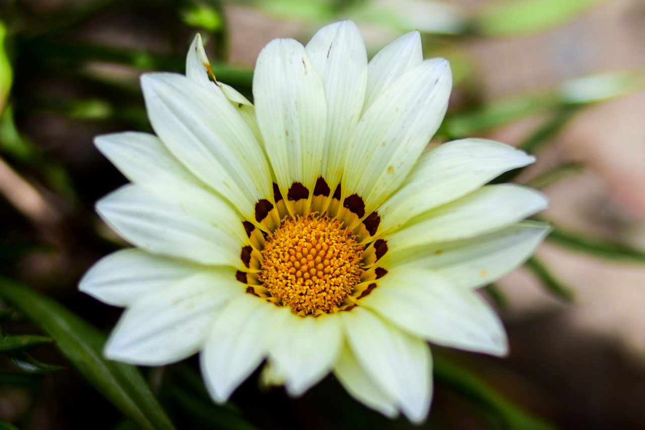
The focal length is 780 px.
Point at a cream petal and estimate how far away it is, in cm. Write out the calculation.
Pixel: (474, 255)
Opposite edges: (379, 264), (541, 242)
Apparent size = √((541 − 379)² + (264 − 242)²) = 163 px
Actual size ≈ 2.5 cm
Depth = focal length × actual size ÷ apparent size = 780 × 2.5 ÷ 163 = 12.0 cm
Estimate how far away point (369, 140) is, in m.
0.132
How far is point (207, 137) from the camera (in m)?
0.125
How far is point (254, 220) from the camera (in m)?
0.138
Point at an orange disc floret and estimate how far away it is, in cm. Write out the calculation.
Pixel: (311, 264)
Opposite edges: (260, 280), (363, 248)
Apparent size = √((363 − 260)² + (280 − 248)²) = 108 px
Actual size ≈ 1.9 cm
Depth = focal length × actual size ÷ apparent size = 780 × 1.9 ÷ 108 = 13.7 cm
